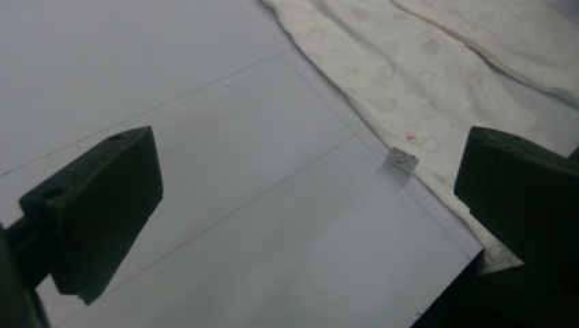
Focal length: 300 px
Depth reading at the small tag seen at (400,159)?
=> 19.3cm
I need the actual distance from the small tag seen at (400,159) to the point at (455,271), not the on-screen one.
=> 7.4cm
Say the depth of the point at (176,142).
=> 19.2cm
distance the point at (493,30) and the point at (239,174)
=> 28.5cm
The point at (357,40): more than 20cm from the lens or not?
=> yes
What distance is there between the point at (357,40) and the point at (101,19)?
=> 20.9cm
Distance of the point at (176,142) relative to the point at (159,103)?
=> 3.5cm
